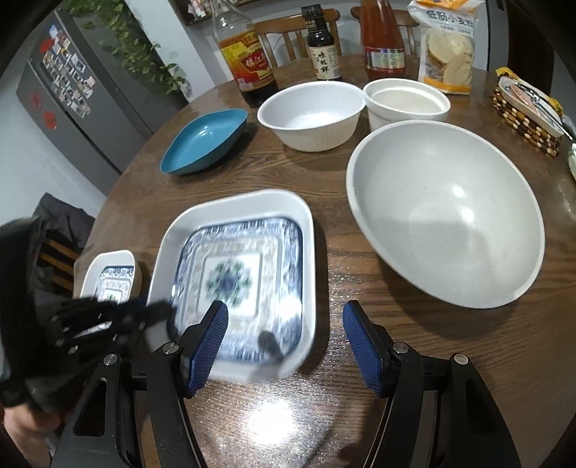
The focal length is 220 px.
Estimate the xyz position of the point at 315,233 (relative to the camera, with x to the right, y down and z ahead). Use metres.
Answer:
(0.024, -0.011, 0.178)

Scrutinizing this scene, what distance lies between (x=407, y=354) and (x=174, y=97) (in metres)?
1.551

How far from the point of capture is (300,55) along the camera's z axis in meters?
0.846

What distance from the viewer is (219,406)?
5.12 inches

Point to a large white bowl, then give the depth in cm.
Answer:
[446, 212], 14.4 cm

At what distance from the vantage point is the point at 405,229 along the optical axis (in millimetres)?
154

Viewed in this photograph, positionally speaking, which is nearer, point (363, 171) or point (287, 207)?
point (363, 171)

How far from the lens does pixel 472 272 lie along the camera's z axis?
4.81 inches

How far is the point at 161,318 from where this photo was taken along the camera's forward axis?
161 mm

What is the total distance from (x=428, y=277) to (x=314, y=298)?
0.083 m

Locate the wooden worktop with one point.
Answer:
(415, 342)

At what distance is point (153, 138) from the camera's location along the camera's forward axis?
43.8cm

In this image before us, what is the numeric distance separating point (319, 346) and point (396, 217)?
0.353 feet

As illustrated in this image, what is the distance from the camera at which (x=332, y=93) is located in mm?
219

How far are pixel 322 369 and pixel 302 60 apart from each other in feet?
2.088

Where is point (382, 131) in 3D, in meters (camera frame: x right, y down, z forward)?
(0.069, -0.082, 0.133)

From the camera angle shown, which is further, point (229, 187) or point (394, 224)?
point (229, 187)

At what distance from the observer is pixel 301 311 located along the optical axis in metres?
0.145

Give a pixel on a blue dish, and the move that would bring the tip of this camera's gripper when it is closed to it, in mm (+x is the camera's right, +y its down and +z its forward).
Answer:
(205, 142), offset (-125, -196, 171)

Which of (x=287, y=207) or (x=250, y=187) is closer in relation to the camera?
(x=287, y=207)
